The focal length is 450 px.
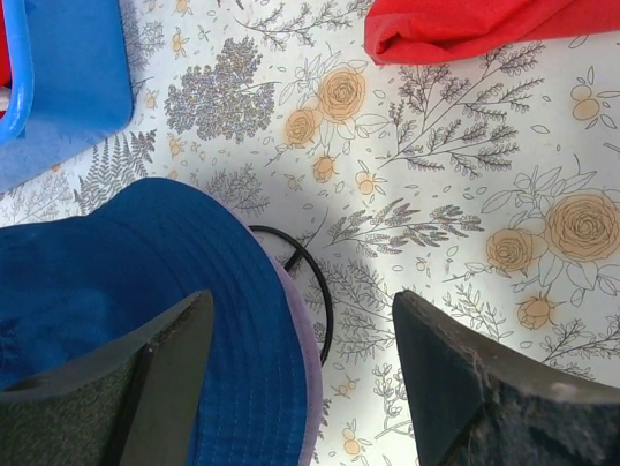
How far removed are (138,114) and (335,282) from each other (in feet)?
0.90

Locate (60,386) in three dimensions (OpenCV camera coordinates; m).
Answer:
(-0.039, 0.024, 0.070)

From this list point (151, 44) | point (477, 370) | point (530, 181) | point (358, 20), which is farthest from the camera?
point (151, 44)

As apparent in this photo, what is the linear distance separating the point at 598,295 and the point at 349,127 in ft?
0.62

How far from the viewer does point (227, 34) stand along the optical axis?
38.9 cm

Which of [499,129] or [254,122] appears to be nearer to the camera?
[499,129]

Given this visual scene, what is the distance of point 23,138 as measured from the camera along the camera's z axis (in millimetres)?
396

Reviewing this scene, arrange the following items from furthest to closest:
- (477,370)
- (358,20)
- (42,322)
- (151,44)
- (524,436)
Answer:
1. (151,44)
2. (358,20)
3. (42,322)
4. (477,370)
5. (524,436)

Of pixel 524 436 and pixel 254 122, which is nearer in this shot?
pixel 524 436

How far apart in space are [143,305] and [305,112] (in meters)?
0.20

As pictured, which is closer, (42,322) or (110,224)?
(42,322)

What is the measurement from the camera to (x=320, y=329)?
1.132 ft

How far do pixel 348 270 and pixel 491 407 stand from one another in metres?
0.26

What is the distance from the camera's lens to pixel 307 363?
23.1cm

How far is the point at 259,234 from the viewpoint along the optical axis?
1.226 ft

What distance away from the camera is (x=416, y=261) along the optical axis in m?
0.30

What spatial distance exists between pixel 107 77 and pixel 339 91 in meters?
0.24

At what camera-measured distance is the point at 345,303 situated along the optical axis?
33.3 cm

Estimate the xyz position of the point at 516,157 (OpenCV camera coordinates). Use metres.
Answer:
(0.123, -0.045, 0.269)

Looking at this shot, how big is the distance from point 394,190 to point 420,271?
0.188 ft

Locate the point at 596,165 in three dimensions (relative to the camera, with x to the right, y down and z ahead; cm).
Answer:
(15.7, -3.7, 24.8)

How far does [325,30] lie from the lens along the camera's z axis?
1.105ft

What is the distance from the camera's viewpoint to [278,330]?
9.06 inches
